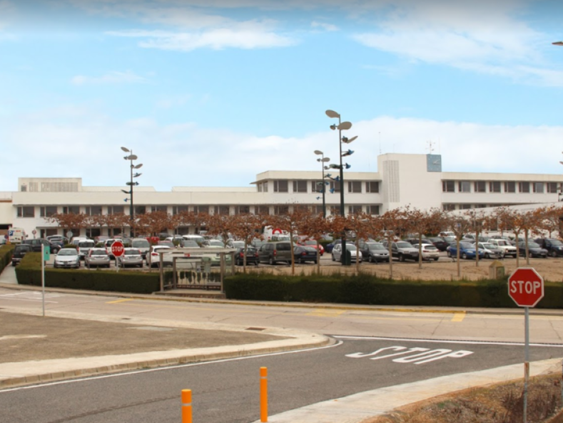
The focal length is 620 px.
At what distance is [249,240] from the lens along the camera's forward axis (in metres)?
40.5

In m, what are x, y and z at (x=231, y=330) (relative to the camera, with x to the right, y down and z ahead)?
(-1.69, 3.98, 20.81)

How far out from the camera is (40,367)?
13.5 m

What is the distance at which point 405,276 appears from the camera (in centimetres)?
3635

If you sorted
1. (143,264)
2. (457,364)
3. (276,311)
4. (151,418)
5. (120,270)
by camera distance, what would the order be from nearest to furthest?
(151,418), (457,364), (276,311), (120,270), (143,264)

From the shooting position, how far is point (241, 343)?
17646 millimetres

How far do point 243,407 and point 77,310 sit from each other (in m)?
19.6

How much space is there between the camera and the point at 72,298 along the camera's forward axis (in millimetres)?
32932

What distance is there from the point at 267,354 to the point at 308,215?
2288 centimetres

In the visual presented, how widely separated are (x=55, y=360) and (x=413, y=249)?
36433 mm

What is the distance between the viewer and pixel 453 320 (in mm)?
23700

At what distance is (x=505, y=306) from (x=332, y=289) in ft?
25.3

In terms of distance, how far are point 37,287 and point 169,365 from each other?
25884mm

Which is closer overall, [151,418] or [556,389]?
[151,418]

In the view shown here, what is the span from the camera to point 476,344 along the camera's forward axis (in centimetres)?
1821

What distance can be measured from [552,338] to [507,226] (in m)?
31.1

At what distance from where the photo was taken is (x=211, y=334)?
64.3 feet

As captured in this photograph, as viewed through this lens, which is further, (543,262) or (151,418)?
(543,262)

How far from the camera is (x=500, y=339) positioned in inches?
763

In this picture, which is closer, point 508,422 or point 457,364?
point 508,422

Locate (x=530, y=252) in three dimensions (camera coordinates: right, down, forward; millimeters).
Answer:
(20771, 3402, 52191)

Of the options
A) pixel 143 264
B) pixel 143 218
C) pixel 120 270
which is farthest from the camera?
pixel 143 218

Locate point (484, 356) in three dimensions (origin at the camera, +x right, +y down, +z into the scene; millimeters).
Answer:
(5253, 3758, 16157)
